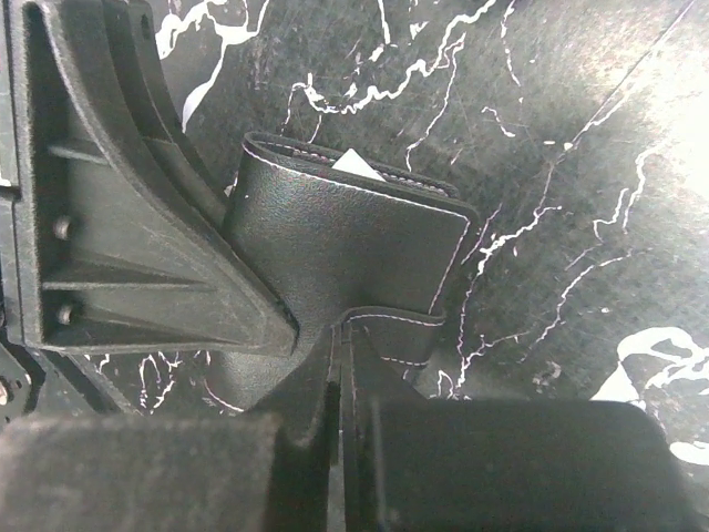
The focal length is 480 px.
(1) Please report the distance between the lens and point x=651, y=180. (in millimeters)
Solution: Depth: 139 mm.
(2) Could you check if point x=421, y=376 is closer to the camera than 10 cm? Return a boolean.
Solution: False
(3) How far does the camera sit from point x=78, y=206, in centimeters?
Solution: The depth is 13.7 cm.
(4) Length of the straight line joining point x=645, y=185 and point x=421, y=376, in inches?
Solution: Roughly 3.9 in.
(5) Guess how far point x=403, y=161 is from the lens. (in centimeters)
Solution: Maybe 16.9 cm.
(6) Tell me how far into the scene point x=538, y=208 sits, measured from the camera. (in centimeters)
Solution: Depth: 15.3 cm.
